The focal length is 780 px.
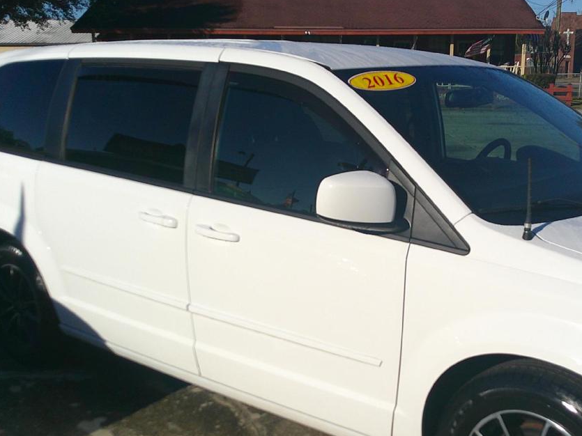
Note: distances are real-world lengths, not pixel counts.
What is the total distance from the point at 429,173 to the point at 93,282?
1979 mm

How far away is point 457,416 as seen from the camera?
2.73m

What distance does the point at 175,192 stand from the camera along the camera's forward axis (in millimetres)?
3617

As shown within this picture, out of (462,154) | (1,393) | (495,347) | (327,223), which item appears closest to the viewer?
(495,347)

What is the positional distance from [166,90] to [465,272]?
71.7 inches

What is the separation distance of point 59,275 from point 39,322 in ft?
1.23

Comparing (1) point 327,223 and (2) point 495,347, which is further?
(1) point 327,223

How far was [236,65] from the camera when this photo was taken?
3.57m

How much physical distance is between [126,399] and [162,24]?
31954 mm

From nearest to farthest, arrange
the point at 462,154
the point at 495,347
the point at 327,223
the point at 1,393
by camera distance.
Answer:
the point at 495,347
the point at 327,223
the point at 462,154
the point at 1,393

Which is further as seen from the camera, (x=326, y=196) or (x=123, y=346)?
(x=123, y=346)

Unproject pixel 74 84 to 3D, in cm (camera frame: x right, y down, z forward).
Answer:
(-114, -70, 430)

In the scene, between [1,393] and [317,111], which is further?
[1,393]

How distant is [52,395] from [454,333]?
8.60 feet

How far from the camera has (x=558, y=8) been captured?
141 feet

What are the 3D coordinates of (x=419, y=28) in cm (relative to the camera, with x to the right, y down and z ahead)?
(567, -832, 3450)

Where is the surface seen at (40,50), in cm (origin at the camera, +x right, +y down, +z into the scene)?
(-144, -97, 474)

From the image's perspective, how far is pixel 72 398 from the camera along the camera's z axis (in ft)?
14.4

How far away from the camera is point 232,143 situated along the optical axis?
3.49 m

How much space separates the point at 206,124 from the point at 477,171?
1.22m

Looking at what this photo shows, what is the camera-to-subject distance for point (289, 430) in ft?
13.0

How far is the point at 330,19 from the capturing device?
35.1m

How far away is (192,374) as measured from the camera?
372cm
